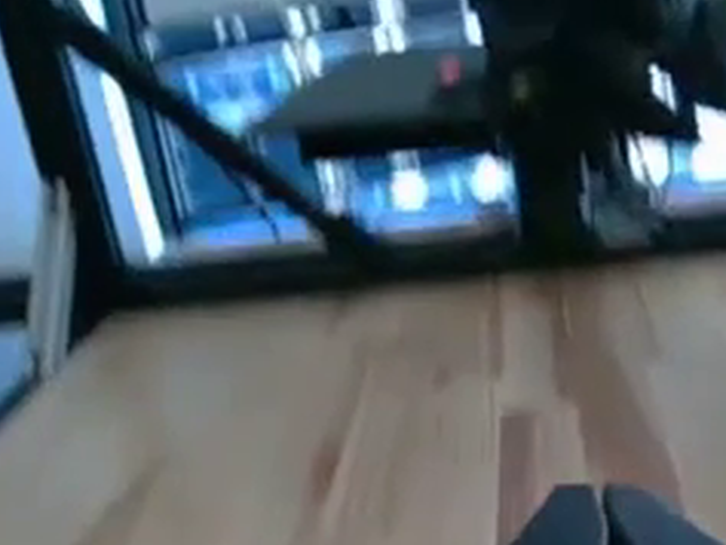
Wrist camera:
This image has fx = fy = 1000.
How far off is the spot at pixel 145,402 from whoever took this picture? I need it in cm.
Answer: Roughly 65.9 cm.
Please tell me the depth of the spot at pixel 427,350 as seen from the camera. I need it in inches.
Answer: 26.2 in.
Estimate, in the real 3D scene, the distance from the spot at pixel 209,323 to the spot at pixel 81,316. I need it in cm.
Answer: The distance is about 10.5 cm.
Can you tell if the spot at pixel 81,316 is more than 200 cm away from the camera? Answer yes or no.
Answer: no
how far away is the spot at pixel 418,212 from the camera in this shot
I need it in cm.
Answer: 86.2 cm.
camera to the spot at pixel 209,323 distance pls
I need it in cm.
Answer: I'd say 77.6 cm.
